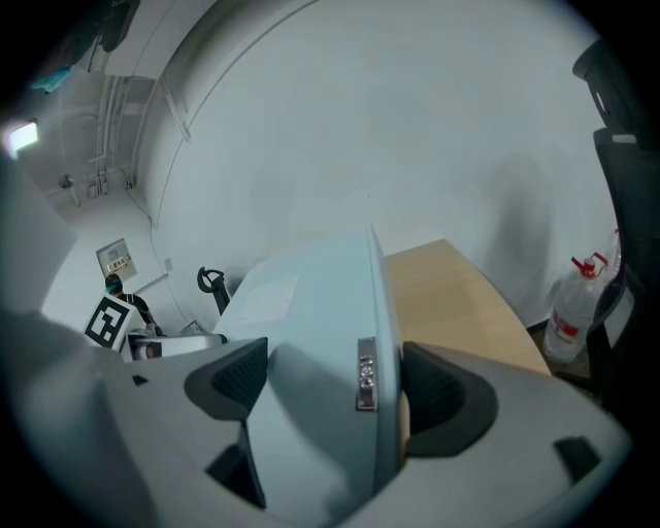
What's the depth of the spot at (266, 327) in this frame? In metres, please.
I'd say 0.119 m.
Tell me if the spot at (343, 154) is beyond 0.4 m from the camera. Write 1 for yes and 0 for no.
1
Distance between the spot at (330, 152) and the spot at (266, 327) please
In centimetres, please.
About 64.1 cm, straight-line.
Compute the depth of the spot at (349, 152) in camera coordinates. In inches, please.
The spot at (349, 152) sits about 20.1 in away.
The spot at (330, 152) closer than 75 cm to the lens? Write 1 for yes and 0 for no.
1
